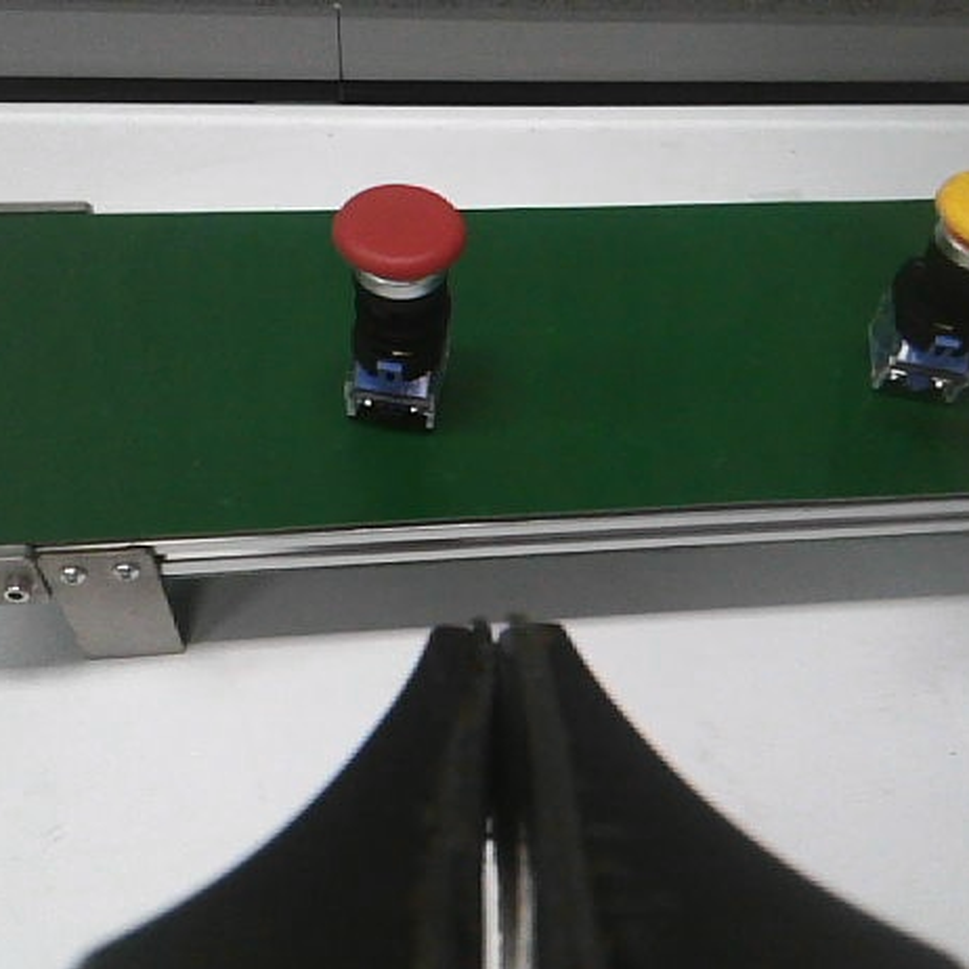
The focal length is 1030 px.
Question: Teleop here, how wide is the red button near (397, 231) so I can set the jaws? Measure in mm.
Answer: Probably around 37 millimetres.

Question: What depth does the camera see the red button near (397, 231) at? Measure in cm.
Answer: I'd estimate 29.0 centimetres.

